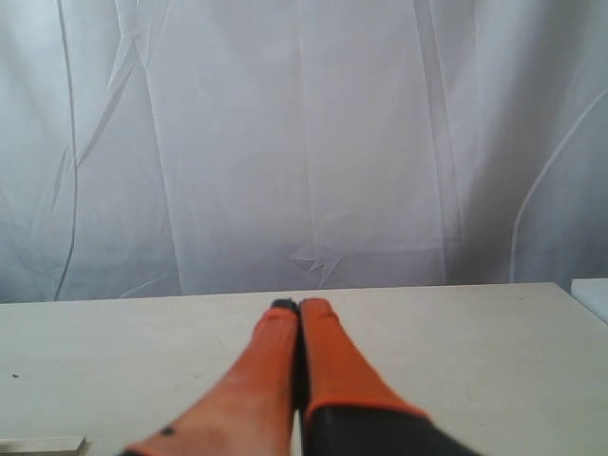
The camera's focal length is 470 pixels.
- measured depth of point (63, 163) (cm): 81.8
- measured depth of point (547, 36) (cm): 70.7
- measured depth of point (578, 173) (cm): 76.6
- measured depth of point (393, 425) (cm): 6.6
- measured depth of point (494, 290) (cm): 70.5
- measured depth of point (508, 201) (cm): 78.6
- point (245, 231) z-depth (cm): 82.8
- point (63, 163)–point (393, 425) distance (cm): 87.1
